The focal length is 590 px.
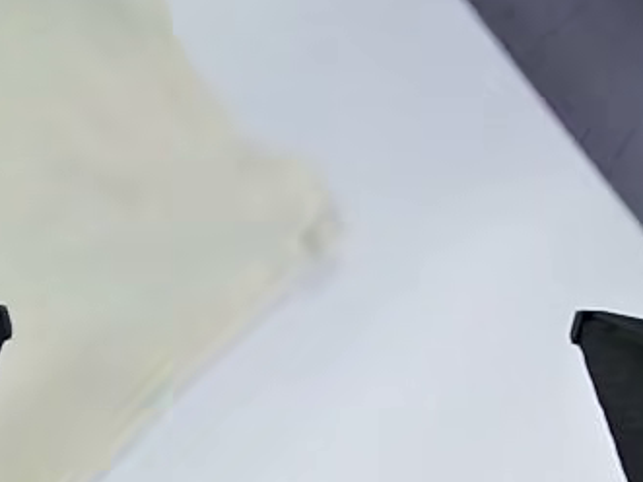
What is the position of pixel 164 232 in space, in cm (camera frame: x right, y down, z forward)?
(-6.3, -0.3, 23.4)

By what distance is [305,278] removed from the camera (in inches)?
10.35

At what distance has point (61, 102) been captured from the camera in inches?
9.23

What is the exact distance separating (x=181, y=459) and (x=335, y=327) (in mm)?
90

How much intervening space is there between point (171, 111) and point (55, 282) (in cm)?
9.7

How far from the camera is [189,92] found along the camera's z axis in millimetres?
273

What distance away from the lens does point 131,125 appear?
24.8 centimetres

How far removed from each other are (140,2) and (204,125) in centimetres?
6.8

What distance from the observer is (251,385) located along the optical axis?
226mm

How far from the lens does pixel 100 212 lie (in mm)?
223

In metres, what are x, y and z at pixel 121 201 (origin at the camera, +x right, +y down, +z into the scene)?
(-0.079, -0.015, 0.230)

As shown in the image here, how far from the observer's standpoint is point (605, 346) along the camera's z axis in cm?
9.4

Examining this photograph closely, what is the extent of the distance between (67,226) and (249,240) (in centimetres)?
7.5

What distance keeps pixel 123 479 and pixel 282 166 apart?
0.157m

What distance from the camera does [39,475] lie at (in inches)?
6.82

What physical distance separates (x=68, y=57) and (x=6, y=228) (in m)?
0.084

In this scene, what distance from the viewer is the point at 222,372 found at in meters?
0.223

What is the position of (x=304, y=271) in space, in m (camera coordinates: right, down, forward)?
(-0.008, 0.014, 0.264)
